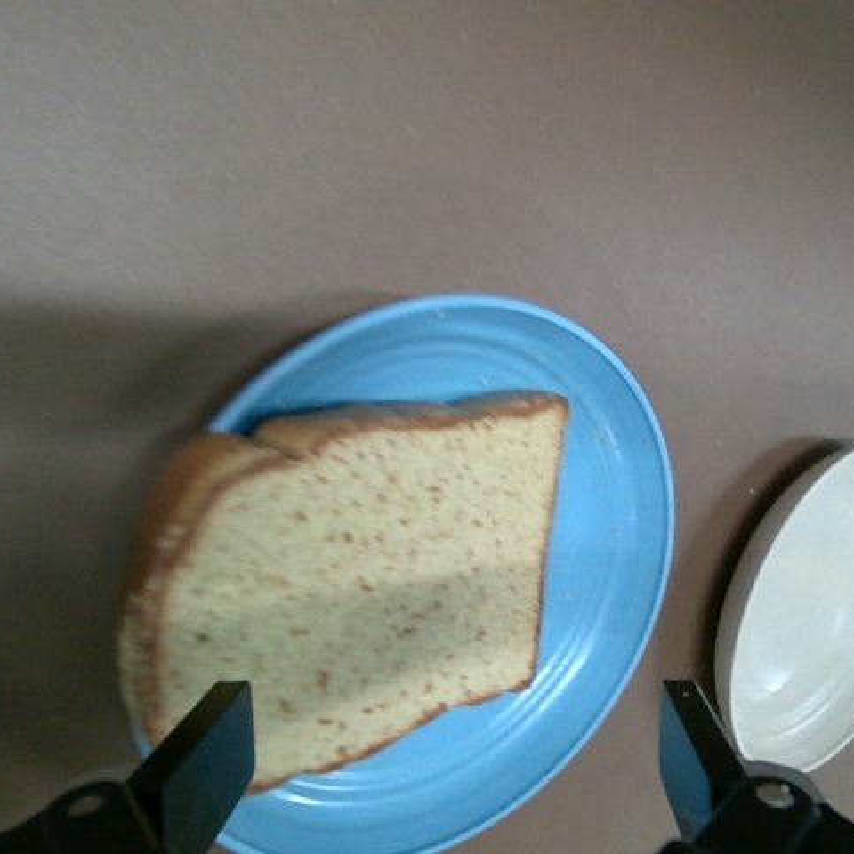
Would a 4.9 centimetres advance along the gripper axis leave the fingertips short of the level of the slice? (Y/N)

N.

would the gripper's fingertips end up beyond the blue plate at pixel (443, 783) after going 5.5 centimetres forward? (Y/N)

N.

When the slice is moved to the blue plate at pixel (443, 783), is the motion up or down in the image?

Down.

